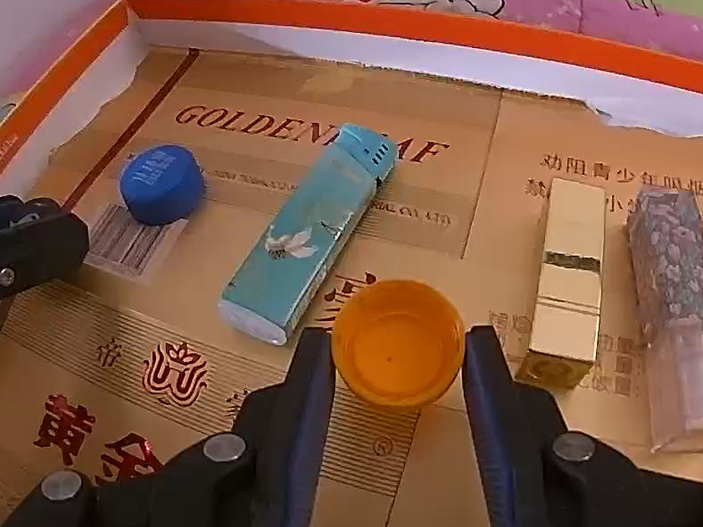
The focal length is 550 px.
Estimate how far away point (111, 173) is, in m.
0.20
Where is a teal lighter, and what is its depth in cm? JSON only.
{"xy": [310, 234], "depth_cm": 16.2}
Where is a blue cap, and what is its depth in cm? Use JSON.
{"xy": [162, 183], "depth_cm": 17.5}
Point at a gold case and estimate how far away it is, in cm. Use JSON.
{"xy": [568, 284], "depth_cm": 14.1}
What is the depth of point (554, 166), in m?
0.19
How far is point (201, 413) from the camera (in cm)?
13.9
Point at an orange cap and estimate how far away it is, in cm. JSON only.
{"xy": [399, 343], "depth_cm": 12.1}
